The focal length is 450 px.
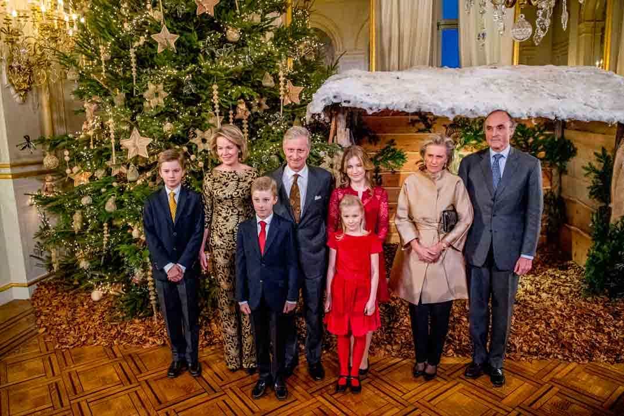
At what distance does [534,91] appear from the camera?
4434 mm

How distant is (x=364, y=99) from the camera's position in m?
3.88

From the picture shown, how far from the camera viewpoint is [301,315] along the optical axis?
14.6 feet

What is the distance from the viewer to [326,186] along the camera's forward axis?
3109 mm

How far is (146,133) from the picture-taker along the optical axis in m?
3.85

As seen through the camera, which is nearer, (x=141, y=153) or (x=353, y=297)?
(x=353, y=297)

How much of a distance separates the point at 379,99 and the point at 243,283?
2.05 metres

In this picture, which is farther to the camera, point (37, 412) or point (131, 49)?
point (131, 49)

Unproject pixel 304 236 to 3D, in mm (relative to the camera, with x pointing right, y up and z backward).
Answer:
(-53, -192, -3047)

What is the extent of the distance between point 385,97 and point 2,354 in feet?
13.2

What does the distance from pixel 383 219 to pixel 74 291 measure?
405 centimetres

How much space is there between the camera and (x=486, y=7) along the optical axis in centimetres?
689

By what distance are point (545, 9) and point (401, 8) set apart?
118 inches

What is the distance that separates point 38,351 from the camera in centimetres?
392

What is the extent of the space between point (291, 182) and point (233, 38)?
5.23ft

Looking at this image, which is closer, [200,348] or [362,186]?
[362,186]

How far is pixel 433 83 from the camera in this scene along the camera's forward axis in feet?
14.6

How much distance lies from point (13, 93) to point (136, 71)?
1.89 m

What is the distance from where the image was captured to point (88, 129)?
4203mm

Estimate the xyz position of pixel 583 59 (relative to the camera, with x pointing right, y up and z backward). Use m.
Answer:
(5.60, 3.07, -9.27)

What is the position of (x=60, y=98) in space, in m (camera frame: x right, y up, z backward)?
(-3.15, 1.37, -5.61)
